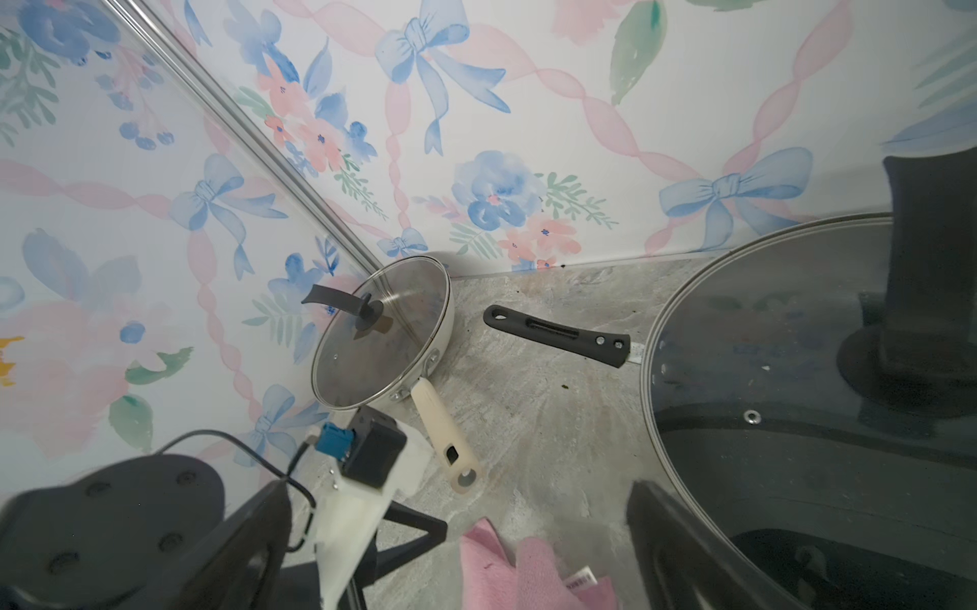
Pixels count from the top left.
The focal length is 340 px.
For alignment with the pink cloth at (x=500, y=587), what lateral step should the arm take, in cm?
3.3 centimeters to the right
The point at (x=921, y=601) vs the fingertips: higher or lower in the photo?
lower
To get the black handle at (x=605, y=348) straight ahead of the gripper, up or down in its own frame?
down
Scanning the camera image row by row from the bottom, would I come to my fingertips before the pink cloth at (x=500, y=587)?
no
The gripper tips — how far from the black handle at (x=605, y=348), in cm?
30.5 centimeters
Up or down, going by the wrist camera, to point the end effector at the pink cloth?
down
